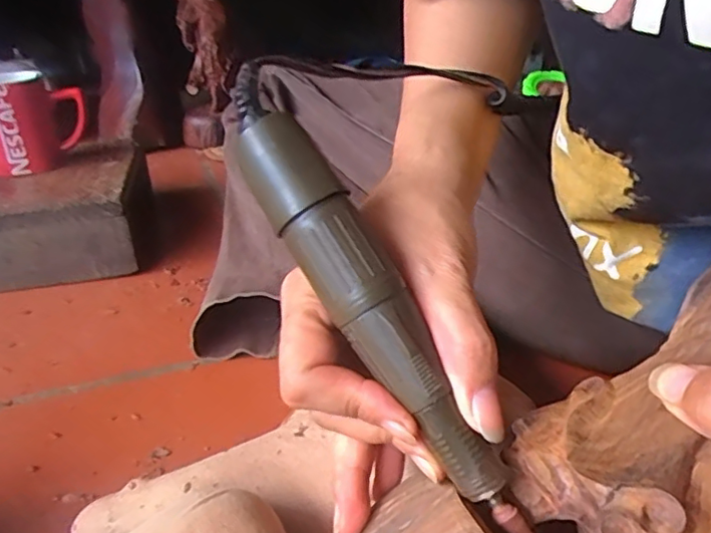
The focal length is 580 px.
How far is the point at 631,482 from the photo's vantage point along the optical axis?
16.5 centimetres

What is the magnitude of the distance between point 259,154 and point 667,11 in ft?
0.412

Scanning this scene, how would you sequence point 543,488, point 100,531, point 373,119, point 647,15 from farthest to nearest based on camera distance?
point 373,119
point 100,531
point 543,488
point 647,15

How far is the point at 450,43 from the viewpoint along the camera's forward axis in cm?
31.6

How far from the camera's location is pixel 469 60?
1.053 feet

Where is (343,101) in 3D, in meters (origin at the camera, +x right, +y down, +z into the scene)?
(-0.009, -0.122, 0.443)

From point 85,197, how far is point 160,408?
24.9cm

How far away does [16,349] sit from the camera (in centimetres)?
44.1

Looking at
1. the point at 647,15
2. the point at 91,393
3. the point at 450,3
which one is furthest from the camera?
the point at 91,393

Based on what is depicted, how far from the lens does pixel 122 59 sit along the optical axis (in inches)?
33.81

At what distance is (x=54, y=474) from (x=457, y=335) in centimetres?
27.0

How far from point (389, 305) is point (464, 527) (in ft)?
0.236

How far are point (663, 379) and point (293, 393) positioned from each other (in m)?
0.120

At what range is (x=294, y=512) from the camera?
242 millimetres

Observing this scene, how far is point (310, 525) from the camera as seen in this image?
0.241 m

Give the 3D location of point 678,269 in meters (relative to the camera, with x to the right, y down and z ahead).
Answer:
(0.141, 0.002, 0.262)

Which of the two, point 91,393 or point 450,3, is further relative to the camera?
point 91,393

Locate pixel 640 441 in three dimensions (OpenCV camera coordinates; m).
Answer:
(0.089, 0.055, 0.183)

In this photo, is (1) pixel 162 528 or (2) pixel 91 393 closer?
(1) pixel 162 528

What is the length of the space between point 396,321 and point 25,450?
28.3 centimetres

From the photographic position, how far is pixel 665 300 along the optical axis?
266 mm

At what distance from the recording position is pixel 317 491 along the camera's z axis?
0.248 metres
